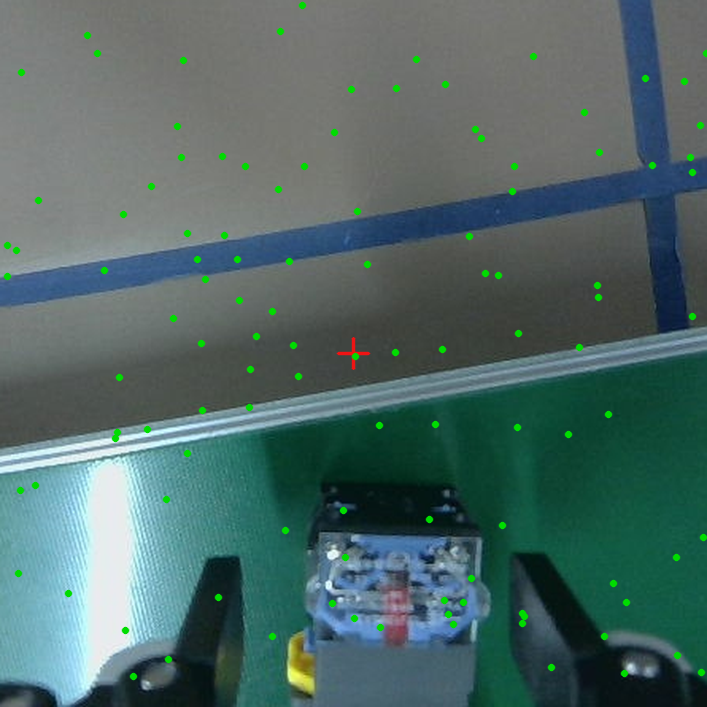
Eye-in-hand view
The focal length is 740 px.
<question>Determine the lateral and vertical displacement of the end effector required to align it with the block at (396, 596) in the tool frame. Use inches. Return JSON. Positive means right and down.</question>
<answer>{"right_in": 0.2, "down_in": 0.1}</answer>
